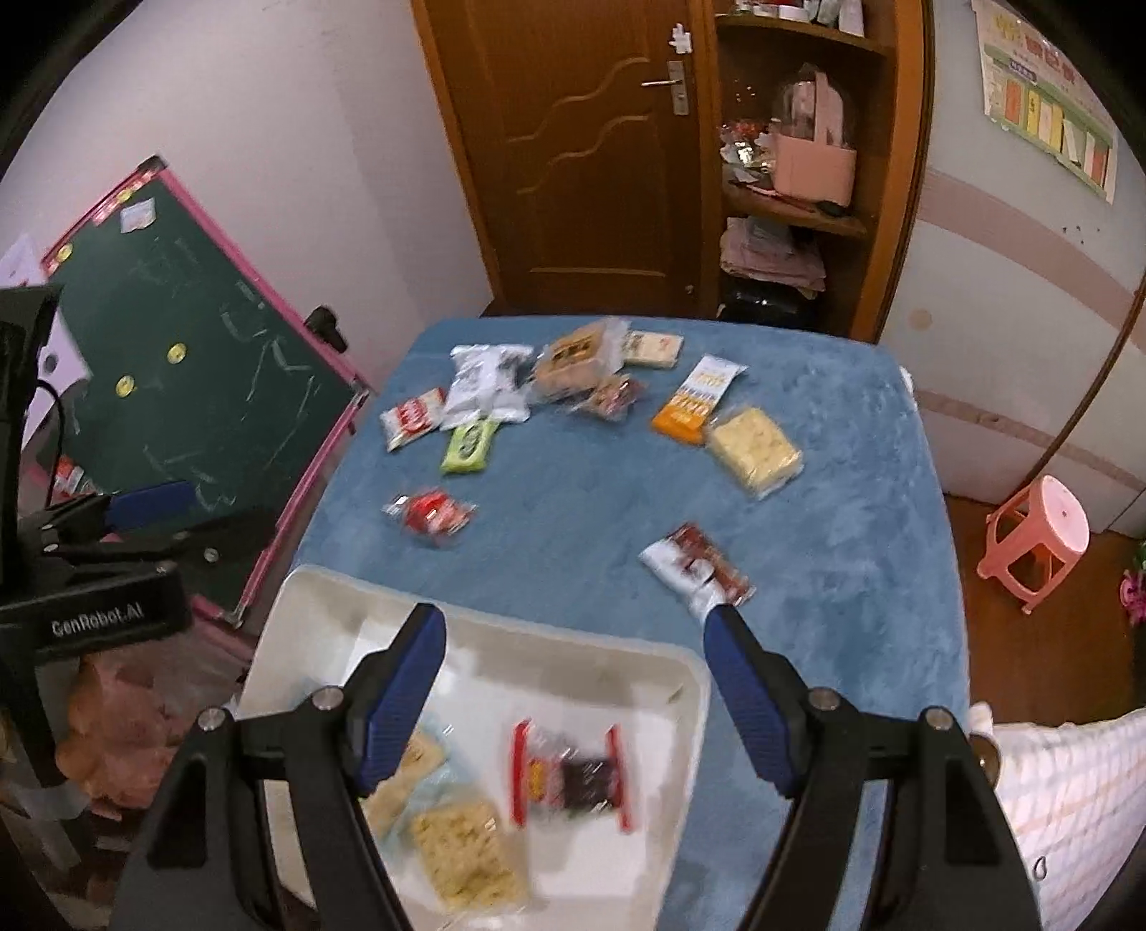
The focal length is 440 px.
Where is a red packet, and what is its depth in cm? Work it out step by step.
Position in the image: (430, 513)
Opposite edges: (417, 535), (439, 489)
Apparent size = sqrt((439 - 417)^2 + (535 - 489)^2) = 51 px
Actual size ≈ 4.7 cm
Depth = focal length * actual size / apparent size = 440 * 4.7 / 51 = 40.5 cm
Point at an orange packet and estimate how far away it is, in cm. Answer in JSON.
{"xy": [695, 402], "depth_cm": 41.6}
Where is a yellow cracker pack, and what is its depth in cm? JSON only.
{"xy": [753, 448], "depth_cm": 36.5}
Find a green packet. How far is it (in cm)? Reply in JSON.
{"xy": [470, 445], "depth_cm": 43.2}
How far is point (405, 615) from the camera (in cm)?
29.9
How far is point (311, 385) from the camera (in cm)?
66.4
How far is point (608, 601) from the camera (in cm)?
33.8
